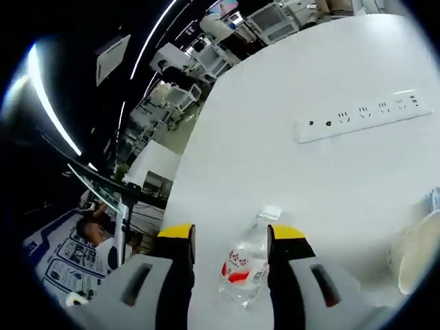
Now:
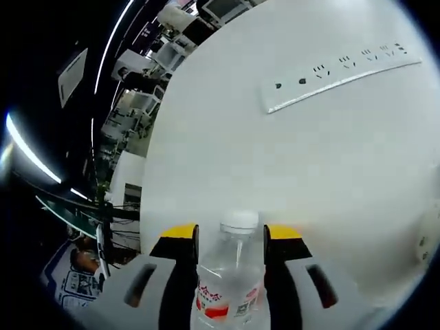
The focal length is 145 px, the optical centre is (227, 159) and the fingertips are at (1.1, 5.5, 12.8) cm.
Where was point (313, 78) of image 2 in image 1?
[336, 122]
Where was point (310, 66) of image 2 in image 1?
[336, 111]
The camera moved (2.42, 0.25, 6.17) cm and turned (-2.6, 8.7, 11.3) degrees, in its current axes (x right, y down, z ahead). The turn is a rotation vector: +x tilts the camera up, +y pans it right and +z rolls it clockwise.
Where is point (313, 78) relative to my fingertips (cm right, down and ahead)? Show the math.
Same point in image 1: (336, 122)
Lens distortion: too large to triangulate
Depth by eye ≈ 13.6 cm
Right of the camera ≈ 10.6 cm
Down from the camera ≈ -10.1 cm
From the fingertips = (right, down, depth) − fingertips = (10.6, -10.1, 13.6) − (1.1, 5.5, 12.8) = (9.5, -15.6, 0.8) cm
Between the fingers? no
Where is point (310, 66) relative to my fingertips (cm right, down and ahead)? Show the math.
Same point in image 1: (336, 111)
Lens distortion: too large to triangulate
Depth by eye ≈ 14.1 cm
Right of the camera ≈ 11.1 cm
Down from the camera ≈ -12.6 cm
From the fingertips = (right, down, depth) − fingertips = (11.1, -12.6, 14.1) − (1.1, 5.5, 12.8) = (10.0, -18.1, 1.3) cm
Between the fingers? no
